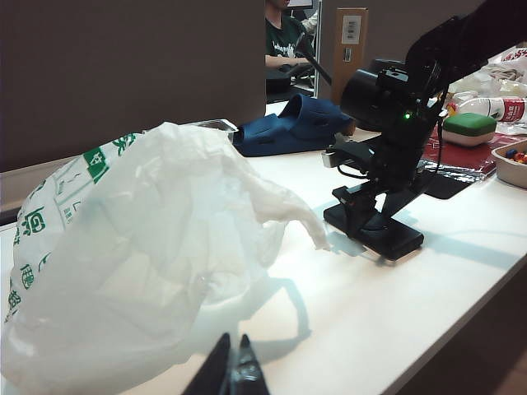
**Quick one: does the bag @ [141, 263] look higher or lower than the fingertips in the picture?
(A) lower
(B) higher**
(B)

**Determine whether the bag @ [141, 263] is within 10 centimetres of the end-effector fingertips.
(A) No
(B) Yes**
(A)

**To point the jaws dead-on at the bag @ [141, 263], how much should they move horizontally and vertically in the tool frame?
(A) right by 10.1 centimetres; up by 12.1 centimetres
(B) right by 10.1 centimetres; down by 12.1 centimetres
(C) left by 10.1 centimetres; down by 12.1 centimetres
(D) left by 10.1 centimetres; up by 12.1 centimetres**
(C)

